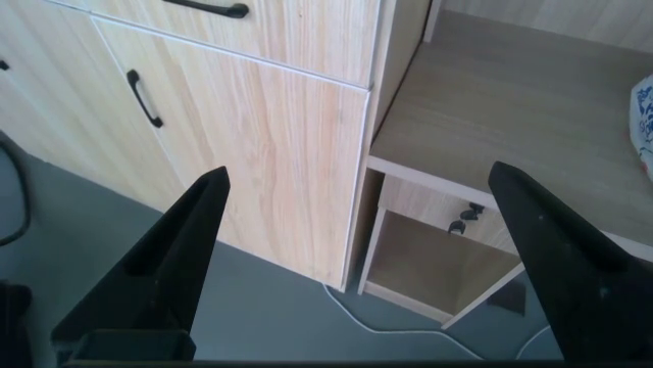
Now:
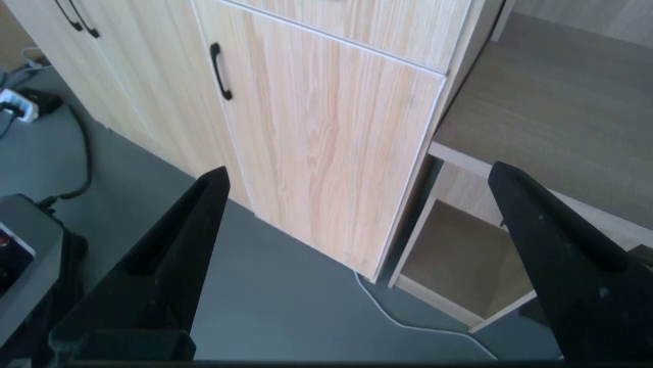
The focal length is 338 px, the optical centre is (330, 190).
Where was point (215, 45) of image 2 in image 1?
[132, 72]
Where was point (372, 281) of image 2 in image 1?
[341, 290]
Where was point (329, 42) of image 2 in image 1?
[246, 63]
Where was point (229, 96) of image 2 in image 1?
[158, 123]
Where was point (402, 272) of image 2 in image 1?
[368, 279]
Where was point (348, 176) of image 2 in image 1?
[295, 194]
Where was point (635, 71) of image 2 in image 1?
[561, 62]
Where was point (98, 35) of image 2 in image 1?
[7, 67]
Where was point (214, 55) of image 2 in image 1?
[133, 83]
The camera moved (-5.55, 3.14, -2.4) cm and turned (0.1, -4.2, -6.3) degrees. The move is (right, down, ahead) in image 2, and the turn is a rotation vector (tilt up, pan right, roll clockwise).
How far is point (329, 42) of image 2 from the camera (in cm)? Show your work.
In image 1: (246, 63)
Lens distortion: small
With the camera's turn undone = (246, 63) rotated by (-0.1, 4.2, 6.3) degrees = (286, 58)
Disparity in x = 286 - 329 = -43 px
Pixels from centre = 286 - 330 = -44 px
Depth = (focal length * move right - pixels from centre * move ahead) / disparity = (338 * (-5.55) - (-44) * (-2.4)) / (-43) = (-1875.9 - 105.6) / (-43) = -1981.5 / (-43) = 46.1 cm
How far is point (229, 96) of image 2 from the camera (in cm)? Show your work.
In image 1: (158, 123)
Lens distortion: small
With the camera's turn undone = (158, 123) rotated by (-0.1, 4.2, 6.3) degrees = (196, 109)
Disparity in x = 196 - 229 = -33 px
Pixels from centre = 196 - 330 = -134 px
Depth = (focal length * move right - pixels from centre * move ahead) / disparity = (338 * (-5.55) - (-134) * (-2.4)) / (-33) = (-1875.9 - 321.6) / (-33) = -2197.5 / (-33) = 66.6 cm
